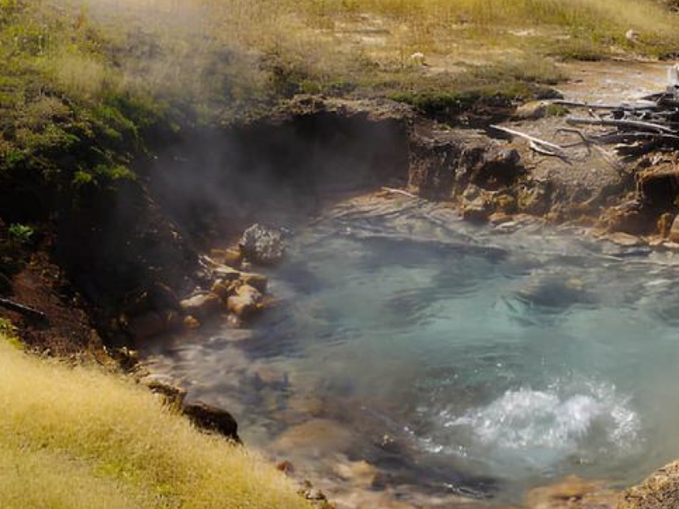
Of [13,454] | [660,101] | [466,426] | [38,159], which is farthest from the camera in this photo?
[660,101]

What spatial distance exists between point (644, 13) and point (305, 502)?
13.3 metres

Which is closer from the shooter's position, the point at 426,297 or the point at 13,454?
the point at 13,454

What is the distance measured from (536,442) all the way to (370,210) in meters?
4.32

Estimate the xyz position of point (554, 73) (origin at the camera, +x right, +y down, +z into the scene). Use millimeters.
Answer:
(2738, -2300, 12484)

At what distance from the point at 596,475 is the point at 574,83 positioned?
6803 millimetres

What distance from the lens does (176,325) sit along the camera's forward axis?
869cm

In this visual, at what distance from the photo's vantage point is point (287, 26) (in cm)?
1381

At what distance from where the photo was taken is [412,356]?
826cm

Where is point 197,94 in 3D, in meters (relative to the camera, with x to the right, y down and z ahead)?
(-1.53, -1.73, 10.88)

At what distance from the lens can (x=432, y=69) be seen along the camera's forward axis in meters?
12.6

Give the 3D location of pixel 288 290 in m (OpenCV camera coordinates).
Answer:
(-0.47, 0.34, 9.41)

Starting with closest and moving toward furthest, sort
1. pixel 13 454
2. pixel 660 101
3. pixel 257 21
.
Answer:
pixel 13 454
pixel 660 101
pixel 257 21

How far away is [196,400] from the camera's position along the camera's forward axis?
7740mm

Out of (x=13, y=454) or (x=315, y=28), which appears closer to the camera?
(x=13, y=454)

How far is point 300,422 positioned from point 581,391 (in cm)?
215

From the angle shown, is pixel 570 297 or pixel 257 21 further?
pixel 257 21

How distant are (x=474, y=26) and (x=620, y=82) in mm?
3102

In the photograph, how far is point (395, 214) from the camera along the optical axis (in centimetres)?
1062

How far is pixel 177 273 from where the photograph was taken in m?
9.11

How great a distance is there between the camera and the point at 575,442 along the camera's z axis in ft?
22.9

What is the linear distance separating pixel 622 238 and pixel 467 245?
1.52m

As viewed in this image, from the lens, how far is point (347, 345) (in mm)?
8499
